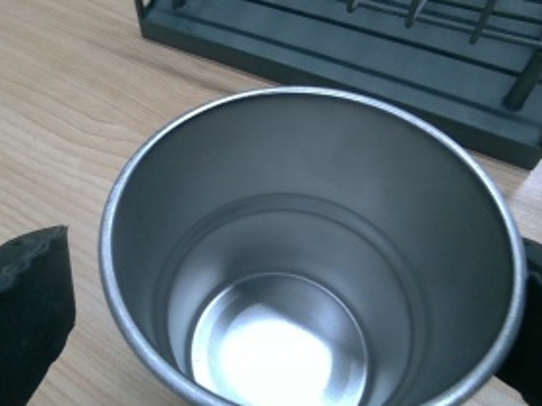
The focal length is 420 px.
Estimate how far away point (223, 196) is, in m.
0.122
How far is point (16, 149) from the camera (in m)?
0.215
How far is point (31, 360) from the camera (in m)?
0.074
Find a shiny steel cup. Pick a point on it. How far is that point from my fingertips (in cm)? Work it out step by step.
Where the fingertips would meet: pixel (261, 240), depth: about 11.2 cm
Shiny steel cup: pixel (312, 260), depth: about 13.0 cm
Ahead = object depth - fingertip depth = 13.0 - 11.2 = 1.8 cm
Right of the fingertips: about 1.7 cm
Down from the fingertips: about 0.7 cm
Total distance = sqrt(ahead^2 + right^2 + down^2) = sqrt(1.8^2 + 1.7^2 + 0.7^2) = 2.6 cm
